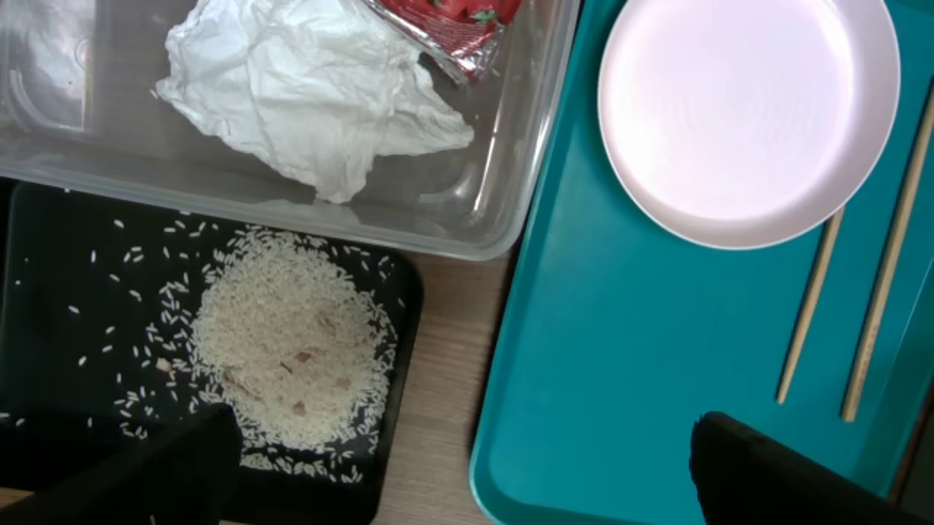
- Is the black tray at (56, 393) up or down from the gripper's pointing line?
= down
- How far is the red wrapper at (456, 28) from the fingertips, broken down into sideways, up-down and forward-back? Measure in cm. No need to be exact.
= 1 left / 7 up / 22 forward
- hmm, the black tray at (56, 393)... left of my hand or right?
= left
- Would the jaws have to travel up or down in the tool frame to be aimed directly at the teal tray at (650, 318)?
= down
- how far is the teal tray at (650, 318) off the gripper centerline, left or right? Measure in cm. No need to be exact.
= 12 right
